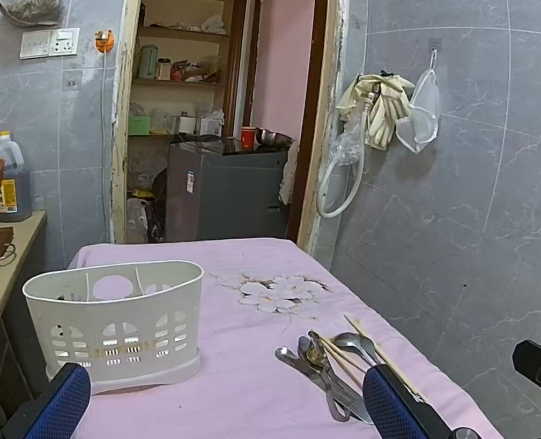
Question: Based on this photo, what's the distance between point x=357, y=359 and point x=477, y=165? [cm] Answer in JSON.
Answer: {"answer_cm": 67.6}

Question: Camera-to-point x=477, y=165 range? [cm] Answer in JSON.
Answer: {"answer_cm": 77.7}

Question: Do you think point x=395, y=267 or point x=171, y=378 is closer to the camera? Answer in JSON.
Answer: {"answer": "point x=171, y=378"}

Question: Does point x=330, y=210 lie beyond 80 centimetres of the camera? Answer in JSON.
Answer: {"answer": true}

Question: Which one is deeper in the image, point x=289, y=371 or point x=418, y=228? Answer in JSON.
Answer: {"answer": "point x=418, y=228"}

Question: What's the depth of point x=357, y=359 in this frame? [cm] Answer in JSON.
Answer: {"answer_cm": 42.0}

